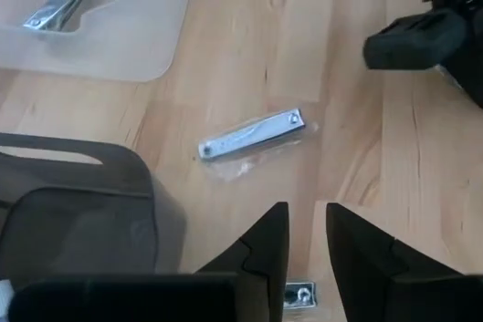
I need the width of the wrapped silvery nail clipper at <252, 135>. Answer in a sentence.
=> From the image, the width of the wrapped silvery nail clipper at <252, 135> is estimated at 1.3 in.
